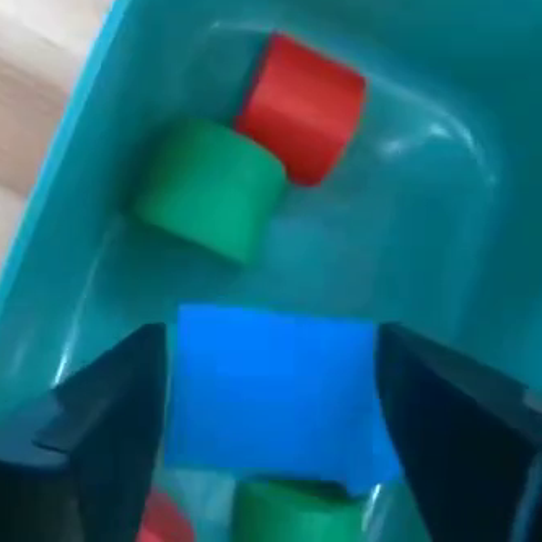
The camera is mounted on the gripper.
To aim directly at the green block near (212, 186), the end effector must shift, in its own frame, up.
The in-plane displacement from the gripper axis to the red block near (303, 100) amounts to 11 millimetres to the right and 44 millimetres up.
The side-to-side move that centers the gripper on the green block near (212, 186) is 14 millimetres to the left.
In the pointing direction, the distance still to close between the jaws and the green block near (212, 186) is 41 millimetres.
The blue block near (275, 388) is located 9 millimetres from the end effector's fingertips.
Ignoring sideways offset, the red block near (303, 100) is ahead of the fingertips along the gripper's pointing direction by 58 millimetres.
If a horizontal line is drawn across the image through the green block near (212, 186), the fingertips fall below it.
